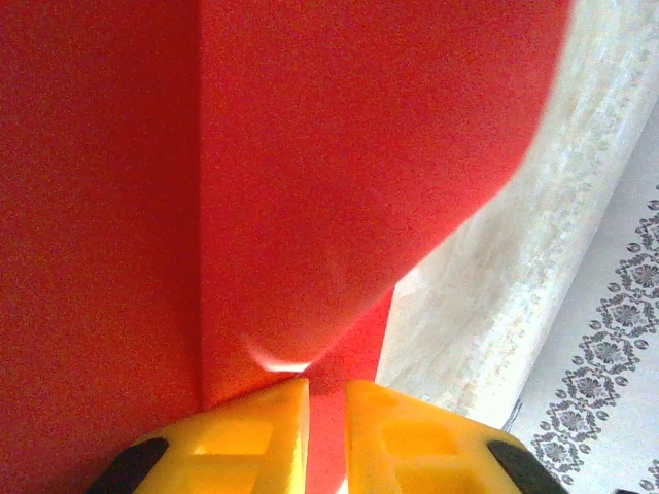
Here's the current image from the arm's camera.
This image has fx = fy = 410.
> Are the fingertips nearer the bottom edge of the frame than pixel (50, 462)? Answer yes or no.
No.
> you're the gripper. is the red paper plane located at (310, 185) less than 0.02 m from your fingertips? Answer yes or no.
No.
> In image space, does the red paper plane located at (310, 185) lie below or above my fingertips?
Above.
